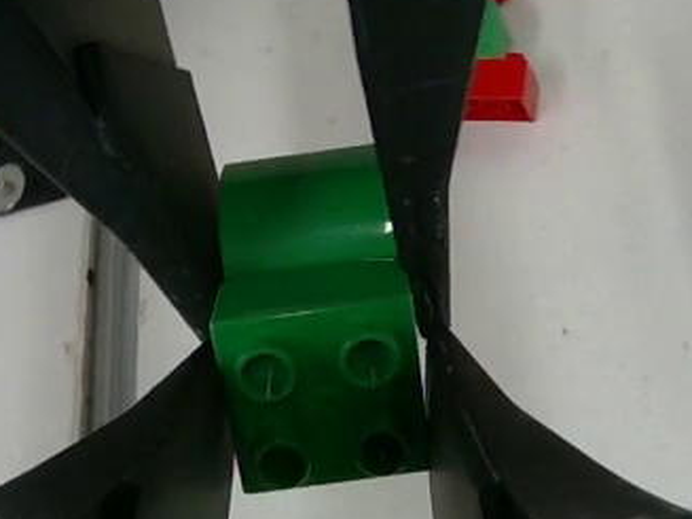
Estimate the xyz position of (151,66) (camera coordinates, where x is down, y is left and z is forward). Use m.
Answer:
(-0.032, 0.032, 0.139)

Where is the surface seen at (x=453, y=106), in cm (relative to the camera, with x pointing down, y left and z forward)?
(-2.2, -1.5, 11.8)

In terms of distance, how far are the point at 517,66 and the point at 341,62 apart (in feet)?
0.359

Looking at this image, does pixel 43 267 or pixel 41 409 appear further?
pixel 43 267

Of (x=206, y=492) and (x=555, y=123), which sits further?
(x=555, y=123)

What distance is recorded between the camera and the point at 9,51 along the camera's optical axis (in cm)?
10.3

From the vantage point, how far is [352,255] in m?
0.148

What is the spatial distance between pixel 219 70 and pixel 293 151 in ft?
0.247

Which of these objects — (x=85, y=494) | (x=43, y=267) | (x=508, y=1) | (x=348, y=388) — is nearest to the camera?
(x=85, y=494)

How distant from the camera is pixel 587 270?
0.362 meters

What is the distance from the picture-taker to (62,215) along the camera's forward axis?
480mm

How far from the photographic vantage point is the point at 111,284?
1.498ft

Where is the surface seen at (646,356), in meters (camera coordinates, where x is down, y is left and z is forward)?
(0.040, -0.124, 0.342)

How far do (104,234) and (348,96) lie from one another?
157mm

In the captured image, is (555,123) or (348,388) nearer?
(348,388)

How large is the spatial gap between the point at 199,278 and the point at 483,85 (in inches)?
10.15

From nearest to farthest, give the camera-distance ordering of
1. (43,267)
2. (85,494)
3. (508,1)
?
1. (85,494)
2. (508,1)
3. (43,267)

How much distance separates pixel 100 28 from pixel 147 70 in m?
0.014

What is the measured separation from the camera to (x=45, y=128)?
0.115 metres

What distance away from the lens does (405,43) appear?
0.356 feet

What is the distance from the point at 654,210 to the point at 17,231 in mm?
350

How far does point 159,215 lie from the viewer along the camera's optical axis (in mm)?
131

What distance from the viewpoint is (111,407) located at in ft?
1.420
